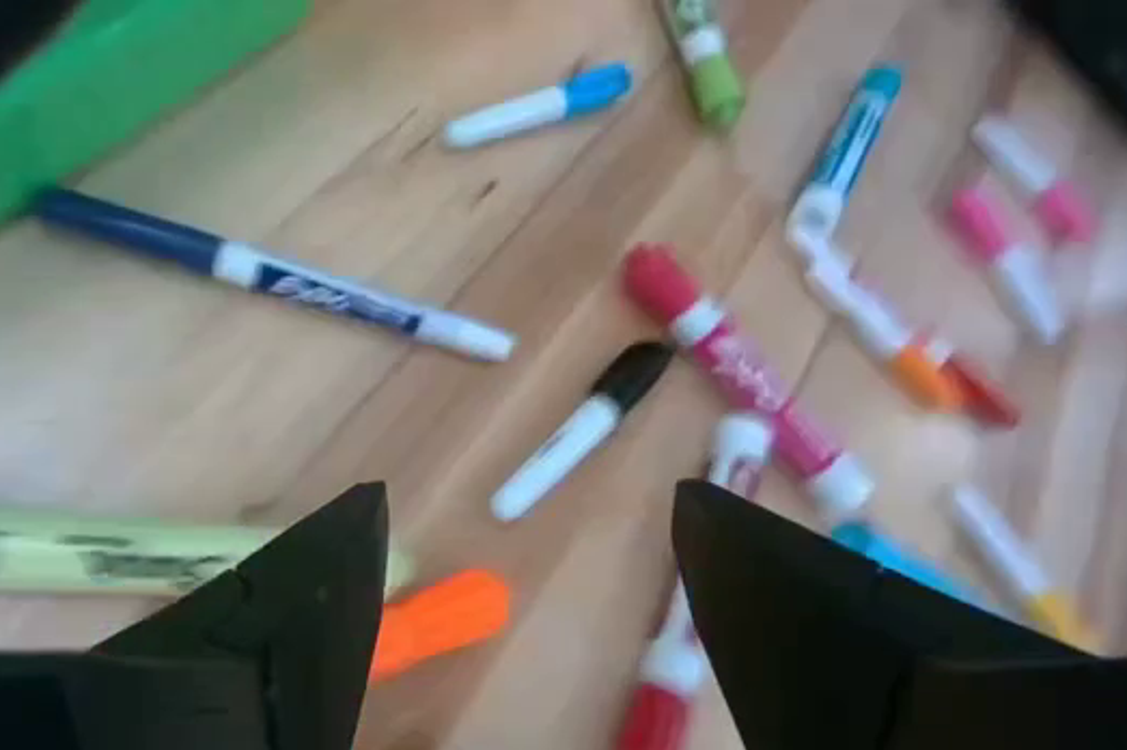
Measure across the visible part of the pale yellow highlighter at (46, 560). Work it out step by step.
Physical size ≈ 1.8 cm
Edge pixels: (45, 590), (48, 511)
Size in pixels = sqrt((48 - 45)^2 + (590 - 511)^2) = 79 px
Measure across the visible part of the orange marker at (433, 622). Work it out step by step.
Physical size ≈ 1.7 cm
Edge pixels: (420, 589), (445, 651)
Size in pixels = sqrt((445 - 420)^2 + (651 - 589)^2) = 67 px
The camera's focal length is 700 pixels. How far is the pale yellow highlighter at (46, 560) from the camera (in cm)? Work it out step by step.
Depth = focal length * physical size / size in pixels = 700 * 1.8 / 79 = 15.9 cm
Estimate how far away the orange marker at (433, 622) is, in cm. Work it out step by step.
Depth = focal length * physical size / size in pixels = 700 * 1.7 / 67 = 17.8 cm
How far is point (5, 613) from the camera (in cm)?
15.6
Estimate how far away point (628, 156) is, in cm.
27.4
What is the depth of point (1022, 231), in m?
0.368
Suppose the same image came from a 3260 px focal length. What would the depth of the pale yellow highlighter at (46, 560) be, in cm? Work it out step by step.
Depth = focal length * physical size / size in pixels = 3260 * 1.8 / 79 = 74.3 cm
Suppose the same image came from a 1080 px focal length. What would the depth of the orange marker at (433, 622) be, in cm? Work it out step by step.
Depth = focal length * physical size / size in pixels = 1080 * 1.7 / 67 = 27.4 cm
